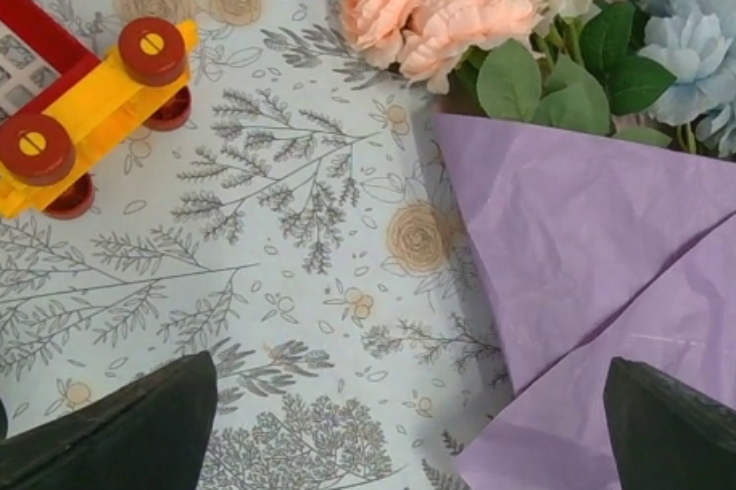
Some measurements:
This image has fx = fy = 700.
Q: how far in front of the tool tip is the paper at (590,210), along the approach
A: approximately 7.7 in
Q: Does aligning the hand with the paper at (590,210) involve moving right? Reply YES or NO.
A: YES
